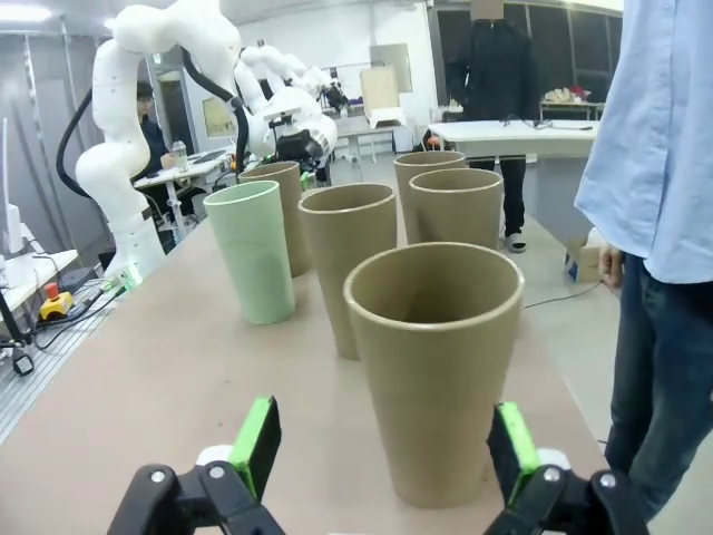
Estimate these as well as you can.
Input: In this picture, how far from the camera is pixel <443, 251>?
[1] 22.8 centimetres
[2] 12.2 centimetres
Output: [1]
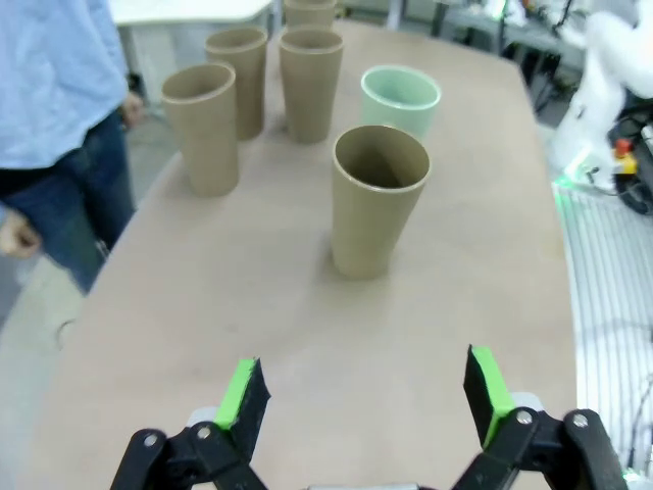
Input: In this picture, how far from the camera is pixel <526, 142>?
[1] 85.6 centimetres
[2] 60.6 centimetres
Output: [2]
